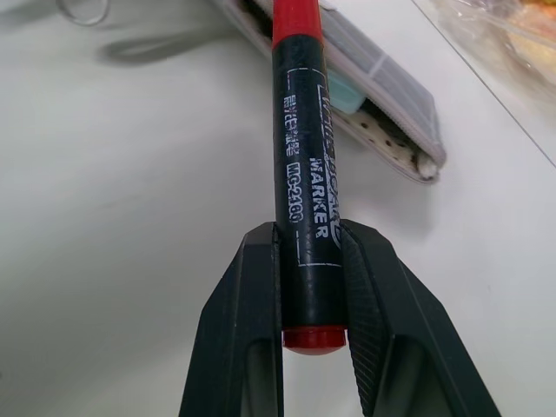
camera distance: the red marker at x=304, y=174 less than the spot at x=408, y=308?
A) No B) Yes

A) No

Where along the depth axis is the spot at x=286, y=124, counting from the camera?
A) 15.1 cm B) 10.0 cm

B) 10.0 cm

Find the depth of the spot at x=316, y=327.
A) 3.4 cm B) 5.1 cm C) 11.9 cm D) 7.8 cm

D) 7.8 cm

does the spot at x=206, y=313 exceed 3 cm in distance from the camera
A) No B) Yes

B) Yes

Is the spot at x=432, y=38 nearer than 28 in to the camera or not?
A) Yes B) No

A) Yes

